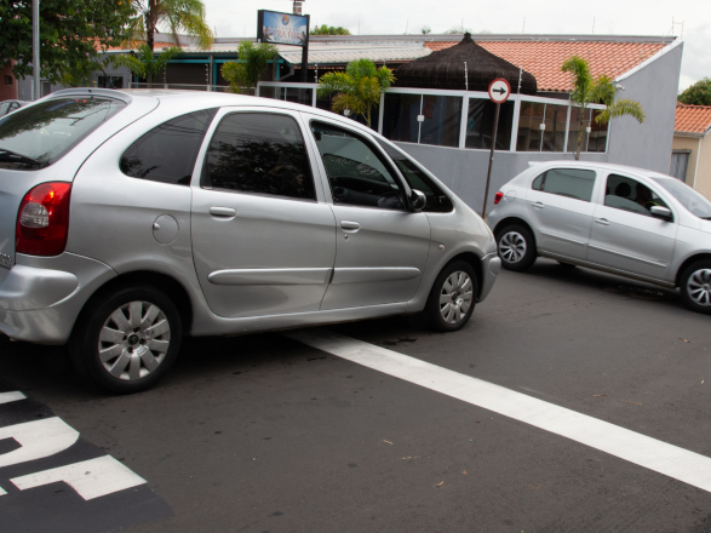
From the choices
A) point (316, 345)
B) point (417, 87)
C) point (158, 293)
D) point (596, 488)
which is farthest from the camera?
point (417, 87)

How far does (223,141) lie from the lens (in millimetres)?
4873

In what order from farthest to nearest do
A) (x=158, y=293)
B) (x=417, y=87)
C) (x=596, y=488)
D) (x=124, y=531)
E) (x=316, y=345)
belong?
(x=417, y=87) > (x=316, y=345) > (x=158, y=293) > (x=596, y=488) > (x=124, y=531)

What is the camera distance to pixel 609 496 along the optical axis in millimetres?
3797

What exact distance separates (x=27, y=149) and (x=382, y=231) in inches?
96.3

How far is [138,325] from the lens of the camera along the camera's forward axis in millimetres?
4540

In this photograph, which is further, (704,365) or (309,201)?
(704,365)

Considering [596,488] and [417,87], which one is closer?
[596,488]

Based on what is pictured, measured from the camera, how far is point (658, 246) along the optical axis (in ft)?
29.8

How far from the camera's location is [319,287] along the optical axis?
540 centimetres

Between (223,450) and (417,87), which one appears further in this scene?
(417,87)

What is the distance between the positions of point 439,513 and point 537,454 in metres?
0.94

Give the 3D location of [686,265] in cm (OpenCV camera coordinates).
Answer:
(394, -1, 896)

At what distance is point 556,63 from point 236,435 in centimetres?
2361

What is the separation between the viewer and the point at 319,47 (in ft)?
98.9

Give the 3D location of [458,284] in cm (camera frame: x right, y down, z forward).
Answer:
(89, 15, 658)

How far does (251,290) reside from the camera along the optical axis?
5003mm

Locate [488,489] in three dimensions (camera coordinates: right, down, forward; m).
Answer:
(0.66, 1.11, 3.78)

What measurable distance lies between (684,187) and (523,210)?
6.73ft

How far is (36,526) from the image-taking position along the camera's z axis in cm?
321

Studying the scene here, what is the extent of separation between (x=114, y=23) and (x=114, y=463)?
15642mm

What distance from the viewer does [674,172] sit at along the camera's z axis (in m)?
31.6

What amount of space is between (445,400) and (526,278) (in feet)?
17.6
